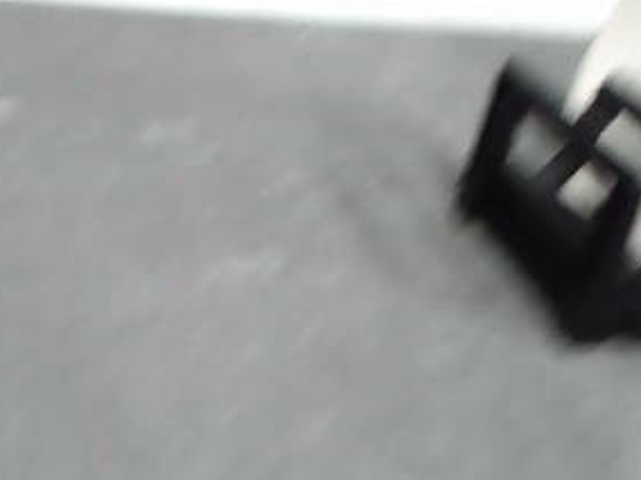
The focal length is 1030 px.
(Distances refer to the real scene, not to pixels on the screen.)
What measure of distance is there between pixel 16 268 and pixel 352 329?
0.460ft

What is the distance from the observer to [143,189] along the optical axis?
49.6cm

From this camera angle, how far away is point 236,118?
596mm

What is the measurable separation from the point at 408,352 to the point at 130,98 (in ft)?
0.845

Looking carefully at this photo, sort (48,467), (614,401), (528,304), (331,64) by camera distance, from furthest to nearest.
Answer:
(331,64) > (528,304) > (614,401) > (48,467)

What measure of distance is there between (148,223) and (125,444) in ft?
0.510

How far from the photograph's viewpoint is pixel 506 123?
1.659 ft

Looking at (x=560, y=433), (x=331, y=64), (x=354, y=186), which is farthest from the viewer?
(x=331, y=64)

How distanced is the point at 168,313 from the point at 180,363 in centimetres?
3.3

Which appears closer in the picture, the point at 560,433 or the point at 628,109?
the point at 560,433

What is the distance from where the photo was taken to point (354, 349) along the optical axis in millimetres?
412

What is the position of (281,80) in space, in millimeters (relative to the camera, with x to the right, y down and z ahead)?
(-25, -100, 660)

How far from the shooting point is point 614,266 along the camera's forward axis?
43.8 centimetres

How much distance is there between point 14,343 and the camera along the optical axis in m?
0.368

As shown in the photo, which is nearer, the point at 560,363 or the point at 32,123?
the point at 560,363

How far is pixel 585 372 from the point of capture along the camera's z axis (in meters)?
0.432

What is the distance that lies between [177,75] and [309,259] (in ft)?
0.709

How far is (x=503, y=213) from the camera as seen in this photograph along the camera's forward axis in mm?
509

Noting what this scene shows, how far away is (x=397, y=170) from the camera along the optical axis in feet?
1.886

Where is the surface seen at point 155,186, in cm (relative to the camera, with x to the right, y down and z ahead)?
(-8.1, -2.6, 50.1)

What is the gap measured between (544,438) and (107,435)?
162mm

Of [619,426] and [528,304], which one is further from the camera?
[528,304]

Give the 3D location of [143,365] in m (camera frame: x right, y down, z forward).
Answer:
(-0.065, 0.046, 0.373)
